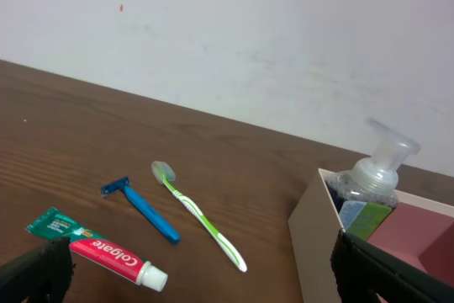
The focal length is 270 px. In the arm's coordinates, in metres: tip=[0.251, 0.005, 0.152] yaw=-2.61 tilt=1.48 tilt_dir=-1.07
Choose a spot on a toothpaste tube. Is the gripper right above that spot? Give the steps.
Toothpaste tube: at (98, 249)
Spot straight below the gripper: below the image
Error right in the image ≈ -0.055 m
Error up in the image ≈ 0.106 m
Image right, in the arm's axes = (cos(yaw), sin(yaw)) = (cos(-2.61), sin(-2.61)) = (-0.862, -0.507)
Image up, in the arm's axes = (-sin(yaw), cos(yaw)) = (0.507, -0.862)
Move = error right · image right + error up · image up = -0.055 · (-0.862, -0.507) + 0.106 · (0.507, -0.862) = (0.101, -0.063) m
Target = tip + move = (0.251, 0.005) + (0.101, -0.063) = (0.352, -0.058) m
Distance to move = √(0.101² + (-0.063)²) = 0.119 m
Lined up (within 0.02 m)? 0.119 ≥ 0.02, so no
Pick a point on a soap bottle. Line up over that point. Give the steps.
Soap bottle: at (376, 172)
Spot straight below the gripper: below the image
Error right in the image ≈ 0.202 m
Error up in the image ≈ 0.166 m
Image right, in the arm's axes = (cos(yaw), sin(yaw)) = (cos(-2.61), sin(-2.61)) = (-0.862, -0.507)
Image up, in the arm's axes = (-sin(yaw), cos(yaw)) = (0.507, -0.862)
Move = error right · image right + error up · image up = 0.202 · (-0.862, -0.507) + 0.166 · (0.507, -0.862) = (-0.090, -0.246) m
Target = tip + move = (0.251, 0.005) + (-0.090, -0.246) = (0.161, -0.241) m
Distance to move = √((-0.090)² + (-0.246)²) = 0.262 m
Already lined up (within 0.02 m)? 0.262 ≥ 0.02, so no
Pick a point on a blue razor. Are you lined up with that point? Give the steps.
Blue razor: at (140, 209)
Spot straight below the gripper: below the image
Error right in the image ≈ -0.026 m
Error up in the image ≈ 0.174 m
Image right, in the arm's axes = (cos(yaw), sin(yaw)) = (cos(-2.61), sin(-2.61)) = (-0.862, -0.507)
Image up, in the arm's axes = (-sin(yaw), cos(yaw)) = (0.507, -0.862)
Move = error right · image right + error up · image up = -0.026 · (-0.862, -0.507) + 0.174 · (0.507, -0.862) = (0.111, -0.137) m
Target = tip + move = (0.251, 0.005) + (0.111, -0.137) = (0.362, -0.132) m
Distance to move = √(0.111² + (-0.137)²) = 0.176 m
Lined up (within 0.02 m)? 0.176 ≥ 0.02, so no
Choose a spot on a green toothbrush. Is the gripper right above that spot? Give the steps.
Green toothbrush: at (199, 215)
Spot straight below the gripper: below the image
Error right in the image ≈ 0.045 m
Error up in the image ≈ 0.181 m
Image right, in the arm's axes = (cos(yaw), sin(yaw)) = (cos(-2.61), sin(-2.61)) = (-0.862, -0.507)
Image up, in the arm's axes = (-sin(yaw), cos(yaw)) = (0.507, -0.862)
Move = error right · image right + error up · image up = 0.045 · (-0.862, -0.507) + 0.181 · (0.507, -0.862) = (0.053, -0.179) m
Target = tip + move = (0.251, 0.005) + (0.053, -0.179) = (0.304, -0.174) m
Distance to move = √(0.053² + (-0.179)²) = 0.187 m
Lined up (within 0.02 m)? 0.187 ≥ 0.02, so no
